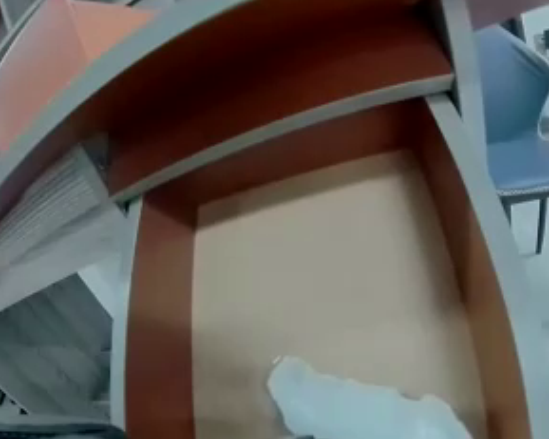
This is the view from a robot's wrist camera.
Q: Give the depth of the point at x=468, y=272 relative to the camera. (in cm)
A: 11.3 cm
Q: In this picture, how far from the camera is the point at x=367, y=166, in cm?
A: 19.1 cm
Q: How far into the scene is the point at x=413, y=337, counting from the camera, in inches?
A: 5.0 in
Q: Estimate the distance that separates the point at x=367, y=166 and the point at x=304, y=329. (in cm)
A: 11.6 cm
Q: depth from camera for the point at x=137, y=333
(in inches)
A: 5.5 in
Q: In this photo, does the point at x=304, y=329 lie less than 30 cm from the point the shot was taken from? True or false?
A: True
